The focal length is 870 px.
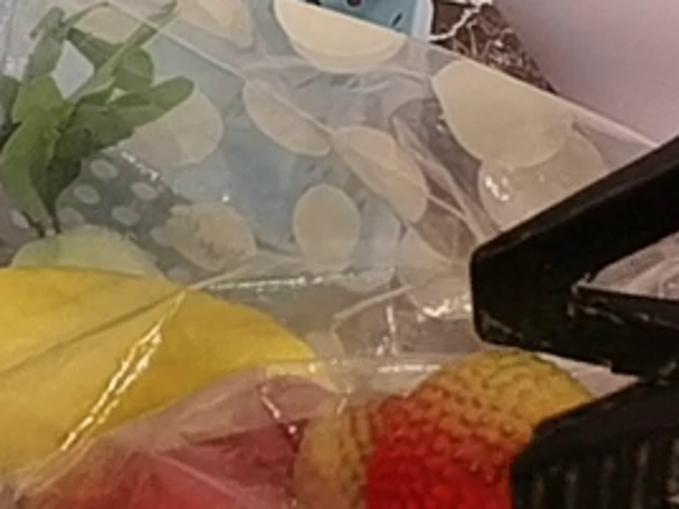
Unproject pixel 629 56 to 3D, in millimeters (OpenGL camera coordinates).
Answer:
(237, 167, -682)

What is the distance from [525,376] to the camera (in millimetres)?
117

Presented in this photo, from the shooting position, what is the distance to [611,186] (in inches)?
4.61

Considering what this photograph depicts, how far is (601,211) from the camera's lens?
0.382 ft

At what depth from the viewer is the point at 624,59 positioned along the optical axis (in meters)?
0.685

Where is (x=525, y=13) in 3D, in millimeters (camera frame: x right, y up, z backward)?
(158, 211, -726)

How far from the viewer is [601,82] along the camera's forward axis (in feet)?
2.307

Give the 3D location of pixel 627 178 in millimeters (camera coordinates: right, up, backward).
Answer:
(40, 11, -116)

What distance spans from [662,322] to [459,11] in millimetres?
533

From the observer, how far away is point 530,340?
0.414 feet

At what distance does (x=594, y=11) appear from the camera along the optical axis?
0.688 m

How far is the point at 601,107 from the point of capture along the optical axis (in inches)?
27.89

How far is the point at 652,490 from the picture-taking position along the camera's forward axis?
0.079m
